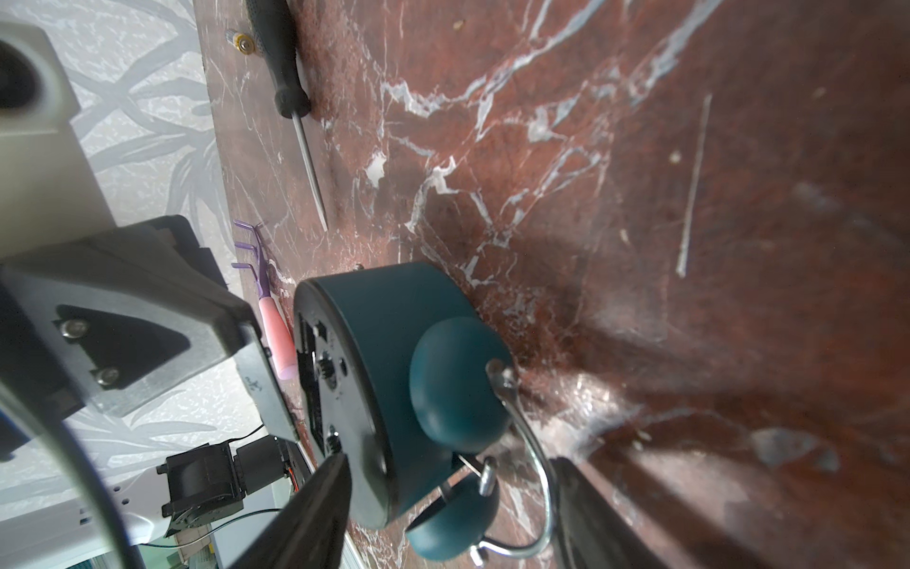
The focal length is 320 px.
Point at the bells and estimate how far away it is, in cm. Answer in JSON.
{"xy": [458, 384], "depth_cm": 8.3}
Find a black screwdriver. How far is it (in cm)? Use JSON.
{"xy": [288, 88], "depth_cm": 20.3}
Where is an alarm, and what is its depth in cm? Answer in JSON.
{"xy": [394, 315], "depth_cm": 10.5}
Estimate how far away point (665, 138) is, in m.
0.070
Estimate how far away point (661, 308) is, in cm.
7.7
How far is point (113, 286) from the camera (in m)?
0.110
